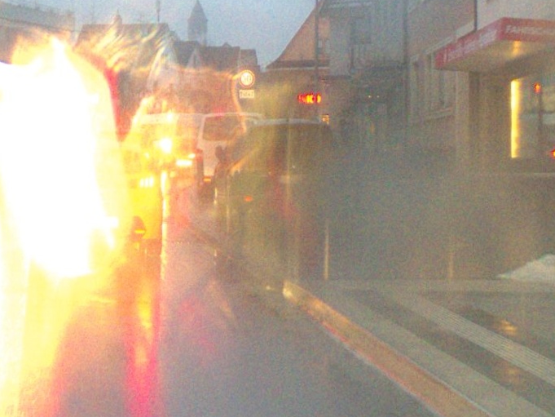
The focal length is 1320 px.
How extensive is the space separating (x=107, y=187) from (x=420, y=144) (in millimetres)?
21931

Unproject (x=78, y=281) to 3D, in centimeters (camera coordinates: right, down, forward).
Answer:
(-245, 85, 1615)

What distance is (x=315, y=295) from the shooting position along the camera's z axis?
12.1 metres

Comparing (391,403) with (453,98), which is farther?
(453,98)

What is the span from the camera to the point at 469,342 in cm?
919

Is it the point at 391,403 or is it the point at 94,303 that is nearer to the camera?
the point at 391,403

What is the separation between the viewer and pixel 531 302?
37.9ft

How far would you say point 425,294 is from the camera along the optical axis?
11.7 meters

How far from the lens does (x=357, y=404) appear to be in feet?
25.7

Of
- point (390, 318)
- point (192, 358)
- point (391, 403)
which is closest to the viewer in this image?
point (391, 403)

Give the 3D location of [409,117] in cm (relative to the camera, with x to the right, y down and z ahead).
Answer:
(381, -251, 3866)

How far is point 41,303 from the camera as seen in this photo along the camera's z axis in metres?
16.1

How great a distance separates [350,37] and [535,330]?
2008 inches

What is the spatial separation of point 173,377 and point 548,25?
12.5 m

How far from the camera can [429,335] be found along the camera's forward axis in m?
9.28

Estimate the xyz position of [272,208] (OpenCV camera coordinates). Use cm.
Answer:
(-8, 0, 1972)

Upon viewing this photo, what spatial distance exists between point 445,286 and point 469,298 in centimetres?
62

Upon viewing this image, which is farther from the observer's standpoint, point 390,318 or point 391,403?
point 390,318

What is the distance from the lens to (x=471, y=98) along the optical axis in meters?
30.1

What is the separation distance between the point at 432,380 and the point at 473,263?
7.34 meters

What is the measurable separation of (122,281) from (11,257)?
140 cm

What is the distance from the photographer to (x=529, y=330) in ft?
32.1

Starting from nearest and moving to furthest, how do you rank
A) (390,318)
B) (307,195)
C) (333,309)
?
(390,318), (333,309), (307,195)
